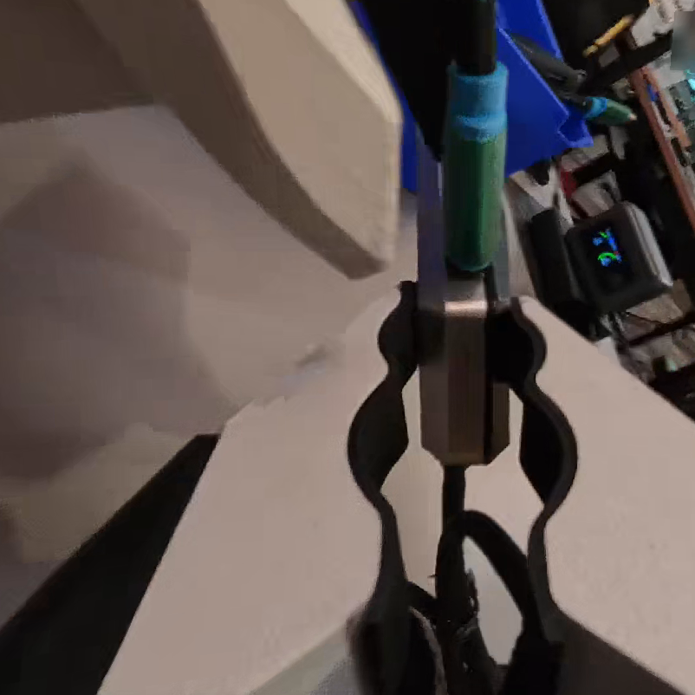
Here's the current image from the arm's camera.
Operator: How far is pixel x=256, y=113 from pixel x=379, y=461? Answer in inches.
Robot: About 1.9 inches apart.
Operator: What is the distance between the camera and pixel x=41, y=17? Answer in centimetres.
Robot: I'd say 8.4 centimetres.
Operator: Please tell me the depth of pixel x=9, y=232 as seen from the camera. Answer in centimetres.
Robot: Its depth is about 20.5 centimetres.
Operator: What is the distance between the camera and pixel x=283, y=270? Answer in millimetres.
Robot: 289 millimetres, roughly.
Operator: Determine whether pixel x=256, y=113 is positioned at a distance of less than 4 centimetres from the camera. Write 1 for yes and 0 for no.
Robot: 0
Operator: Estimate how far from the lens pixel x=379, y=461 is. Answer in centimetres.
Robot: It's about 10.1 centimetres away.
